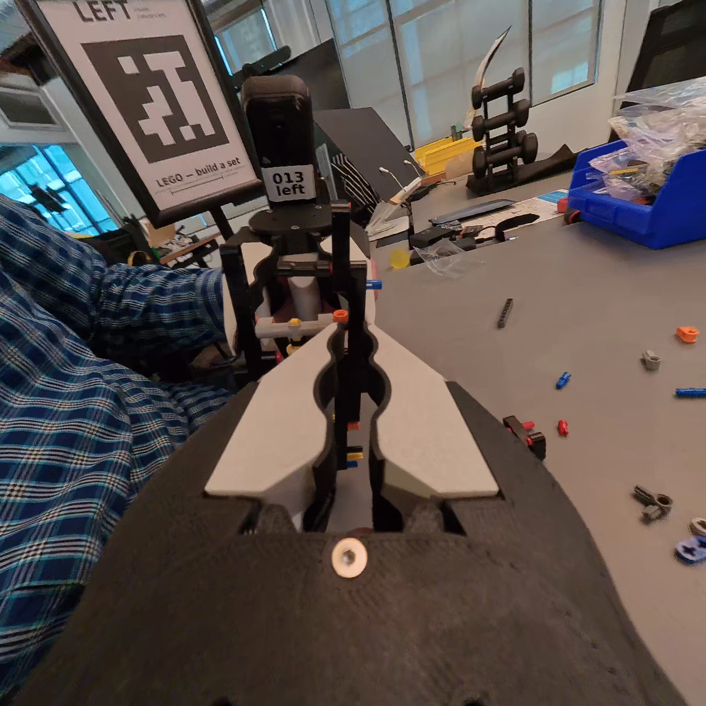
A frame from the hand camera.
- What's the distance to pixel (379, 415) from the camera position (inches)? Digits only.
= 3.3
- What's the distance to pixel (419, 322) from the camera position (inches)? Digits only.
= 15.8
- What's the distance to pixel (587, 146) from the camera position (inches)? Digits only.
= 155.0
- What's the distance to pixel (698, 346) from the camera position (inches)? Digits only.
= 9.2
